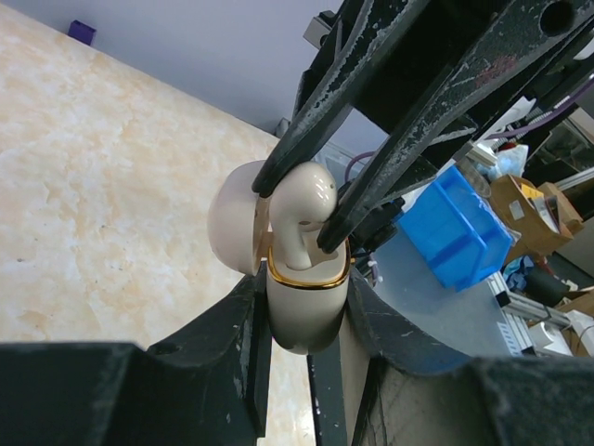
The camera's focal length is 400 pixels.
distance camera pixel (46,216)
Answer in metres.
0.392
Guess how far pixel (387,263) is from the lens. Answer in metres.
0.684
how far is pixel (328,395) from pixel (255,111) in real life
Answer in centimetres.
53.6
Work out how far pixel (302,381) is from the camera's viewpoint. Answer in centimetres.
44.5
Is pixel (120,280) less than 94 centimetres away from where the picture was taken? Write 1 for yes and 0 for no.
1
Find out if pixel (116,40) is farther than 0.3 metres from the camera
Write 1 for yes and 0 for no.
1
